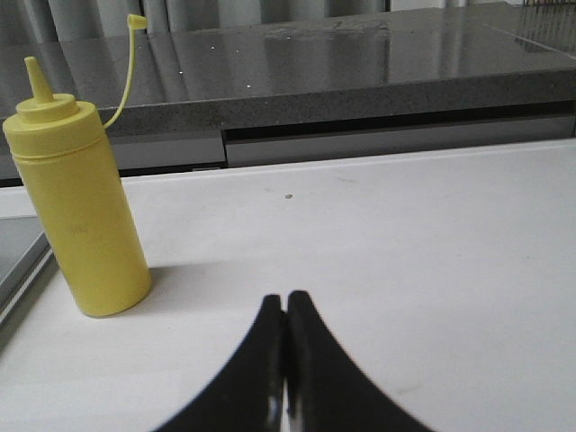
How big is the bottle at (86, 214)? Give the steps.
Actual size ≈ 20.1 cm
Opposite edges: (26, 59), (123, 310)
Apparent size = √((123 − 26)² + (310 − 59)²) = 269 px
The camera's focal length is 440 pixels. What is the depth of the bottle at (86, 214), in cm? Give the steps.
Distance = focal length × actual size ÷ apparent size = 440 × 20.1 ÷ 269 = 32.9 cm
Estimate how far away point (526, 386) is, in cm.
27.8
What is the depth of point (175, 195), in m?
0.54
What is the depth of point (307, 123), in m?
0.60
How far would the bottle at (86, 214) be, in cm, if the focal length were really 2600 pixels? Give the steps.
Distance = focal length × actual size ÷ apparent size = 2600 × 20.1 ÷ 269 = 194.3 cm
